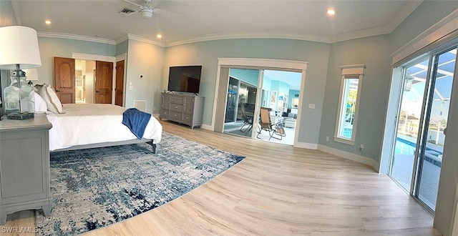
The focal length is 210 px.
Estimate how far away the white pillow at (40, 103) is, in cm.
272.9
